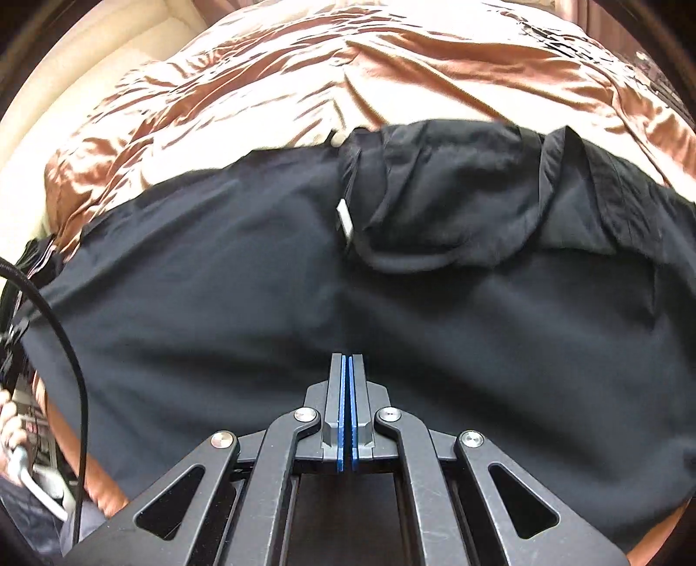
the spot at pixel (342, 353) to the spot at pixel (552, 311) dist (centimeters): 10.3
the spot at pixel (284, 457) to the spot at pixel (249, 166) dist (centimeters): 19.6
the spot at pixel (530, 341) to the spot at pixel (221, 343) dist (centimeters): 15.4
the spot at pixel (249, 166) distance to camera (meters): 0.185
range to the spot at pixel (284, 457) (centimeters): 6.1
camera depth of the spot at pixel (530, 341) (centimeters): 10.0
